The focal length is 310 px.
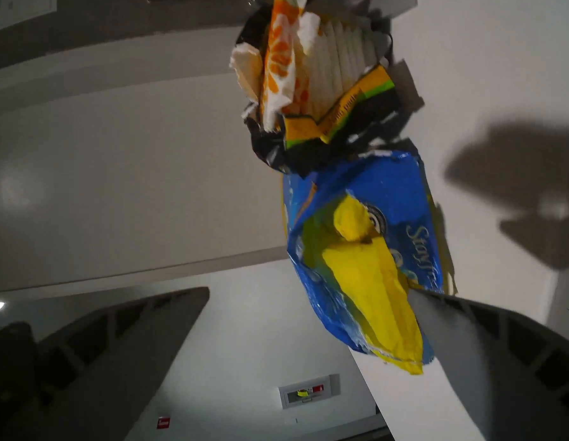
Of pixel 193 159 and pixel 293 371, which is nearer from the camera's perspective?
pixel 193 159

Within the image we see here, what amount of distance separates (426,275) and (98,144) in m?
0.738

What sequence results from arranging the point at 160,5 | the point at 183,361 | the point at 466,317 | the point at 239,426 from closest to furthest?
the point at 466,317
the point at 160,5
the point at 183,361
the point at 239,426

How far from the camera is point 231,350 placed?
9.216 ft

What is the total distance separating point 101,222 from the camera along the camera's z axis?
28.75 inches

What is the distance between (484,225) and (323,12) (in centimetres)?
20.2

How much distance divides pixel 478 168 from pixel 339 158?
0.091 meters

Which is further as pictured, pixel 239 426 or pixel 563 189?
pixel 239 426

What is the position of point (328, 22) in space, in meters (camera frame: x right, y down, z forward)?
(0.035, -0.163, 0.235)

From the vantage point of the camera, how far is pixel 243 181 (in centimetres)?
75.3

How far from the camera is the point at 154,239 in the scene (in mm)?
763

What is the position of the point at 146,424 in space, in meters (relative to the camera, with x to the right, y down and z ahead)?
(-1.416, 2.065, 2.919)

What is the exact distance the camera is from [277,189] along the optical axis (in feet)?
2.534

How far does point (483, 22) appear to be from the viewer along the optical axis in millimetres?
130

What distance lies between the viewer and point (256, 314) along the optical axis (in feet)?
8.931

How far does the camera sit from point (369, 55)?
234mm

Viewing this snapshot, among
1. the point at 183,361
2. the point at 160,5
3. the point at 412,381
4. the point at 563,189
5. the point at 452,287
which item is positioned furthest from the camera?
the point at 183,361

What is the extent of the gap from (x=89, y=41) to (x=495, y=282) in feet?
1.484

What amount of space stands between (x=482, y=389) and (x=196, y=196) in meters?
0.734

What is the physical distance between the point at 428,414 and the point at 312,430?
152.77 inches

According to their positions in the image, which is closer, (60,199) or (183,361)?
(60,199)

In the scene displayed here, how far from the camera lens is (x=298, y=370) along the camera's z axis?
3.047m

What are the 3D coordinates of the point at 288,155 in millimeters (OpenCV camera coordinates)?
(2, -41, 193)
